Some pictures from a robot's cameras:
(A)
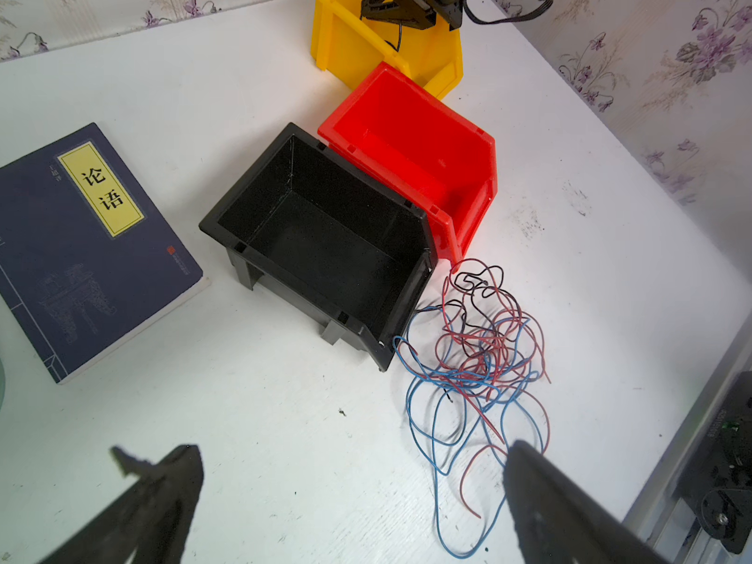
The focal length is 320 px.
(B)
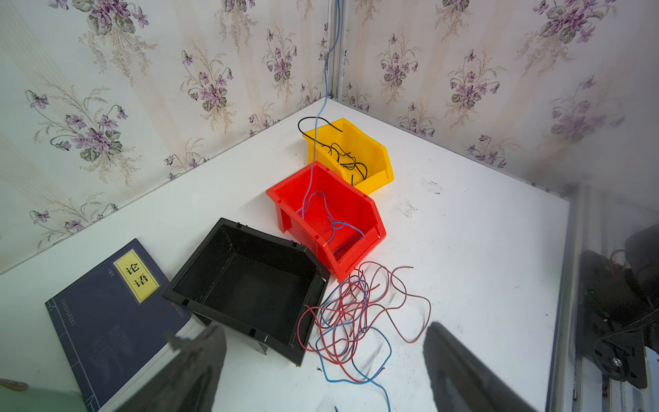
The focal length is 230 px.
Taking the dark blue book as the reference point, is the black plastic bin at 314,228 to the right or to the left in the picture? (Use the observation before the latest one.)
Right.
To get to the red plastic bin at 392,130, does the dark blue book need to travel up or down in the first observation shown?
Up.
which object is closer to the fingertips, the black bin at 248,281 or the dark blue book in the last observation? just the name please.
The black bin.
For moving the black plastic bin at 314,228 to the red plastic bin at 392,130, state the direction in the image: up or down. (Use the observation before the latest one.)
Up.
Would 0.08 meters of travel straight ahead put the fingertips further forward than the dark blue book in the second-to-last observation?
No.
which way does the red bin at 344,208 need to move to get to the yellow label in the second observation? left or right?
Left.
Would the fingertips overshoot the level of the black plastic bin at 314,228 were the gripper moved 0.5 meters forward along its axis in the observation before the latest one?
Yes.
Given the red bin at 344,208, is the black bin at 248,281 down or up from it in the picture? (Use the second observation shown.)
Down.
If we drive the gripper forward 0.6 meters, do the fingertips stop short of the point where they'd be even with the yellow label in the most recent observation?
No.
